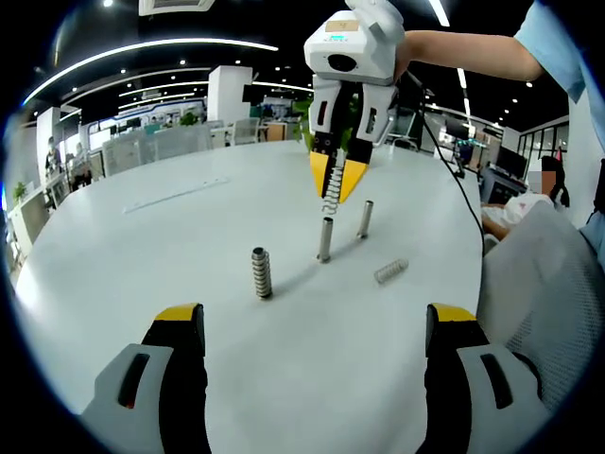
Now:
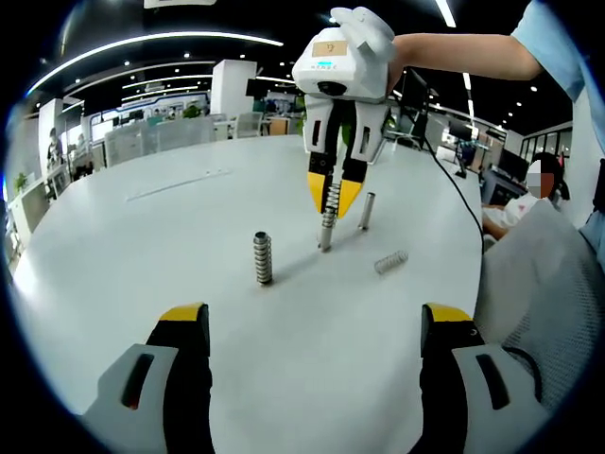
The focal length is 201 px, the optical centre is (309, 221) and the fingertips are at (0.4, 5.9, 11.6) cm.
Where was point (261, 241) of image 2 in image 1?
[259, 257]
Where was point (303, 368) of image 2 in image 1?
[304, 378]
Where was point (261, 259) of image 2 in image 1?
[260, 274]
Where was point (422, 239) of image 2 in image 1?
[421, 244]
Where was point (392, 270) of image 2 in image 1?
[392, 279]
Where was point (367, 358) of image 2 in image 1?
[368, 366]
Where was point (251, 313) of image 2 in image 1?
[252, 326]
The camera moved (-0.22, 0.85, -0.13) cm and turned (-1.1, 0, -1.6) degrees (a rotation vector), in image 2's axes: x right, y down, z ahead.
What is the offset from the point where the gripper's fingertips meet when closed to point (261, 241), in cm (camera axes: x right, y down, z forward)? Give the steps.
Same point in image 1: (259, 257)
Lens distortion: small
Corrected for the turn = (259, 257) rotated by (1.1, 0, 1.6) degrees = (258, 252)
Parallax in y = 252 − 241 = 11 px
Pixels from centre = 252 − 221 = 31 px
Depth = (focal length × move down − pixels from centre × move ahead) ÷ parallax = (201 × 0.85 − 31 × (-0.13)) ÷ 11 = (170.85 − (-4.03)) ÷ 11 = 174.88 ÷ 11 = 15.9 cm
Right of the camera = (x − centre x) × depth ÷ focal length = (261 − 309) × 15.9 ÷ 201 = -3.8 cm
Down from the camera = (y − centre y) × depth ÷ focal length = (241 − 221) × 15.9 ÷ 201 = 1.6 cm
From the fingertips = (right, down, depth) − fingertips = (-3.8, 1.6, 15.9) − (0.4, 5.9, 11.6) = (-4.2, -4.3, 4.3) cm
Would the fingertips close on that exact spot? no
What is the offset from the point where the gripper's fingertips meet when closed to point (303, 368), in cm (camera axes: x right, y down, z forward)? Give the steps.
Same point in image 1: (304, 378)
Lens distortion: too large to triangulate
Depth by eye ≈ 12.2 cm
Right of the camera ≈ -0.5 cm
Down from the camera ≈ 11.1 cm
From the fingertips = (right, down, depth) − fingertips = (-0.5, 11.1, 12.2) − (0.4, 5.9, 11.6) = (-0.9, 5.2, 0.6) cm
Would the fingertips close on that exact spot? no
